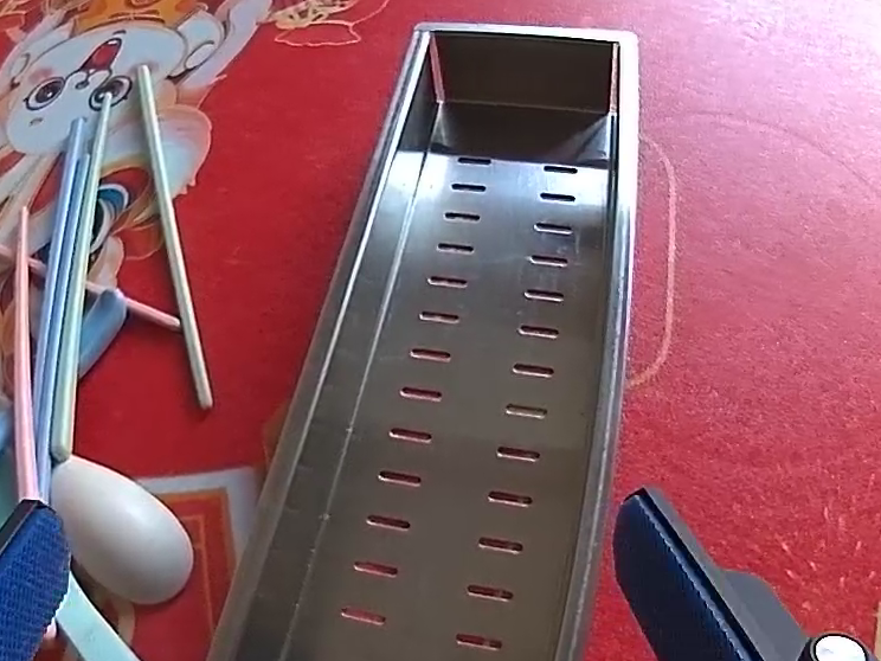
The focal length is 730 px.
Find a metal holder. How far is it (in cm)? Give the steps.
Location: (407, 605)
Opposite edges: (305, 367), (615, 433)
Span in the image = √((615 - 305)² + (433 - 367)²) = 317 px
Real span ≈ 9.4 cm
Distance from the camera = focal length · real span / span in the image = 730 · 9.4 / 317 = 21.6 cm
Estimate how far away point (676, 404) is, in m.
0.230
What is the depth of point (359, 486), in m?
0.239
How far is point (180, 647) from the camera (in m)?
0.222
